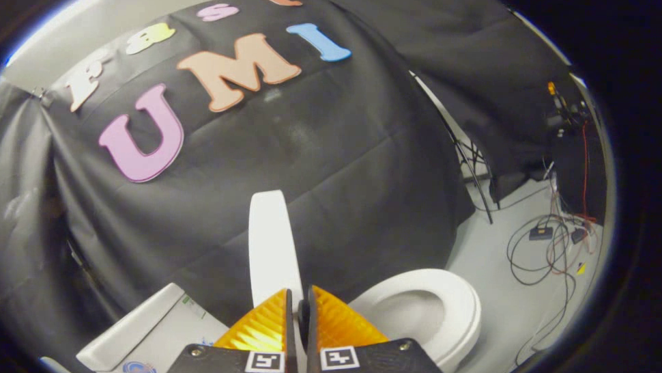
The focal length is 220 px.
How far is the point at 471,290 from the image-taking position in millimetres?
281

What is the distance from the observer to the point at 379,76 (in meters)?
0.784

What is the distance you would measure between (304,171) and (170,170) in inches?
16.59

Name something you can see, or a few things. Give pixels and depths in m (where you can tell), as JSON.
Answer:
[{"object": "toilet lid", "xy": [274, 244]}, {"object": "open seat", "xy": [460, 312]}, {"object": "tank", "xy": [153, 336], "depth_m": 0.162}, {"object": "pale floor", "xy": [502, 353]}]

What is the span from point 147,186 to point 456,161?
1236 mm

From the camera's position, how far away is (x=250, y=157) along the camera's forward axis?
0.633 meters

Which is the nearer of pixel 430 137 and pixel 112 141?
pixel 112 141

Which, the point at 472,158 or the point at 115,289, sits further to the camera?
the point at 472,158

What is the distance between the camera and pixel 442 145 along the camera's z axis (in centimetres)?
88.2

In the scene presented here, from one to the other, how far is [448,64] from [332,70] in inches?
22.09

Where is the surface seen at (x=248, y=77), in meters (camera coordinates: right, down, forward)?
(-0.254, -0.423, 0.623)

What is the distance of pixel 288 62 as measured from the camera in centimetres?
68.3

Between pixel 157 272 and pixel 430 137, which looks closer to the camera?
pixel 157 272

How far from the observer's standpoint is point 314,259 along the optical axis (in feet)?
2.149

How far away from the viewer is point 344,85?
0.746 m

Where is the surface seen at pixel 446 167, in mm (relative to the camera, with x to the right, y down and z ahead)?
(505, -105, 879)

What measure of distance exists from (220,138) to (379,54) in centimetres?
77.2

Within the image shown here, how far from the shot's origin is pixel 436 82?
89.5cm
